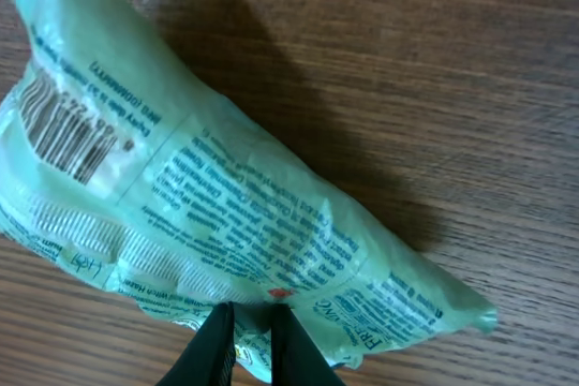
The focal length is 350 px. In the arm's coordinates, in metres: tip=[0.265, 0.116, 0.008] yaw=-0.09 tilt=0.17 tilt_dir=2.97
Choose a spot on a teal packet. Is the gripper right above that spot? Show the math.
Teal packet: at (147, 189)
Spot straight below the gripper: (252, 319)
Error right in the image ≈ -0.019 m
Error up in the image ≈ 0.042 m
Image right, in the arm's axes = (cos(yaw), sin(yaw)) = (cos(-0.09), sin(-0.09)) = (0.996, -0.090)
Image up, in the arm's axes = (-sin(yaw), cos(yaw)) = (0.090, 0.996)
Move = error right × image right + error up × image up = -0.019 × (0.996, -0.090) + 0.042 × (0.090, 0.996) = (-0.015, 0.044) m
Goal = tip + move = (0.265, 0.116) + (-0.015, 0.044) = (0.250, 0.160) m
Length of the move = √((-0.015)² + 0.044²) = 0.046 m
Lined up (within 0.02 m)? 0.046 ≥ 0.02, so no
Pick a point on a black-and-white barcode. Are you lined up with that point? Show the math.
Black-and-white barcode: at (71, 137)
Spot straight below the gripper: (252, 319)
Error right in the image ≈ -0.033 m
Error up in the image ≈ 0.053 m
Image right, in the arm's axes = (cos(yaw), sin(yaw)) = (cos(-0.09), sin(-0.09)) = (0.996, -0.090)
Image up, in the arm's axes = (-sin(yaw), cos(yaw)) = (0.090, 0.996)
Move = error right × image right + error up × image up = -0.033 × (0.996, -0.090) + 0.053 × (0.090, 0.996) = (-0.028, 0.056) m
Goal = tip + move = (0.265, 0.116) + (-0.028, 0.056) = (0.237, 0.172) m
Length of the move = √((-0.028)² + 0.056²) = 0.063 m
Lined up (within 0.02 m)? 0.063 ≥ 0.02, so no
